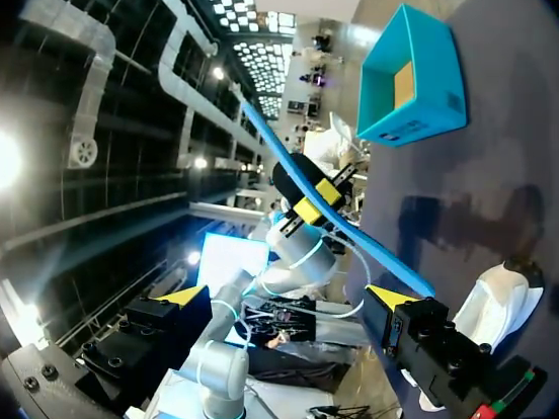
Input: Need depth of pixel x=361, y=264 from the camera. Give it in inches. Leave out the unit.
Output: 31.6
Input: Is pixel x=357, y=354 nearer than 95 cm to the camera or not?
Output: nope
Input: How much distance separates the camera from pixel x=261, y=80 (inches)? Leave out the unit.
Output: 279.8
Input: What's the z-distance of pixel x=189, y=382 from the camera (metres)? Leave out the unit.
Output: 0.328
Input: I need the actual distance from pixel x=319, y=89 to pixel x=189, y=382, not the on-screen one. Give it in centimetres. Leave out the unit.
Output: 797.4
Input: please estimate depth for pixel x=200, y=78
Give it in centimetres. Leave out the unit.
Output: 556.2
